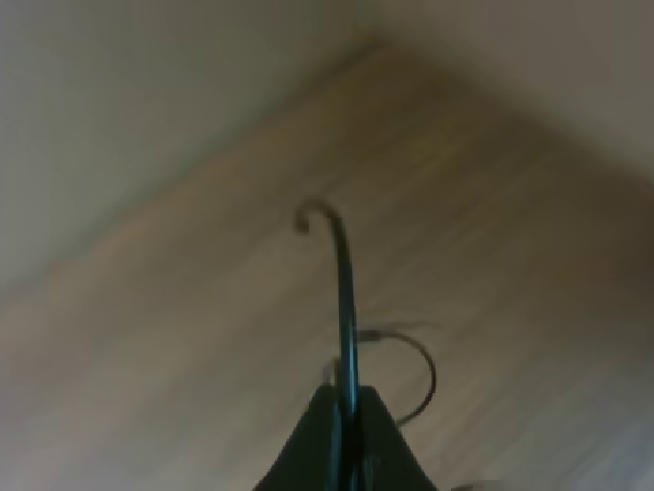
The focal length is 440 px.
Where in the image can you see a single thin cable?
(346, 300)

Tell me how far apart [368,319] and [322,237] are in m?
0.101

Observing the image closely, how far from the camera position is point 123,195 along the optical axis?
0.481 meters

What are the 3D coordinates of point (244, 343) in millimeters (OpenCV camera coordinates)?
(-76, 91, 416)

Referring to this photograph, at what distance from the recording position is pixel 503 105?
52.1 cm

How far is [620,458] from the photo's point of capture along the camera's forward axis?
0.330 meters

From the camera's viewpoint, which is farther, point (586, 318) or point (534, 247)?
point (534, 247)

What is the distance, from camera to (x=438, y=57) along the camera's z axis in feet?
1.849

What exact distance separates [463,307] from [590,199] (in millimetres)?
185

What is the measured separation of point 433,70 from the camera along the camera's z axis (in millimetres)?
566

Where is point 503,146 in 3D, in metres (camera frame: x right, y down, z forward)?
(0.201, -0.112, 0.492)

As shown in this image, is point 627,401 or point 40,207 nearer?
point 627,401

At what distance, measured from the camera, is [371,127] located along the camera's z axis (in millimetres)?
529

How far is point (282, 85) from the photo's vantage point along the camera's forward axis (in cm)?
53.9

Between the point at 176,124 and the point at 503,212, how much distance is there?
35.4cm

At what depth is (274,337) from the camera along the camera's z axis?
415 mm

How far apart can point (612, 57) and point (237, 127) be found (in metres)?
0.395
